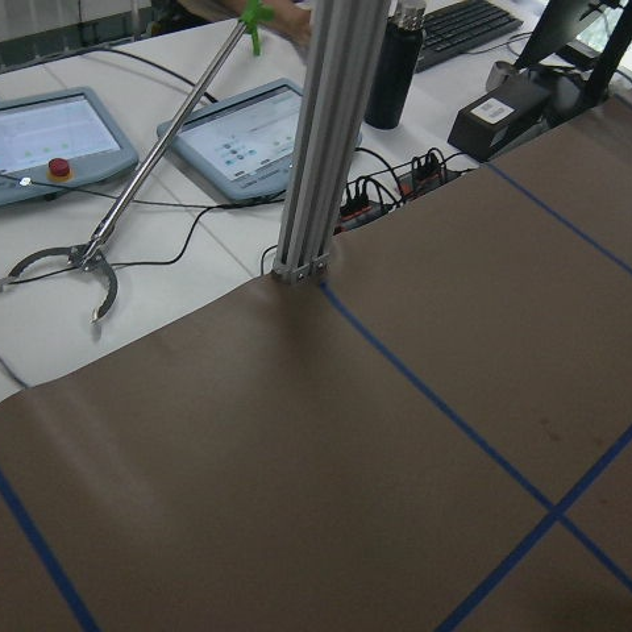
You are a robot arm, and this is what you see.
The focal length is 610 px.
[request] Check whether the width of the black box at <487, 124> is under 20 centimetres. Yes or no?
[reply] yes
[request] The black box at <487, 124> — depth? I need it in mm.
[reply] ~1084 millimetres
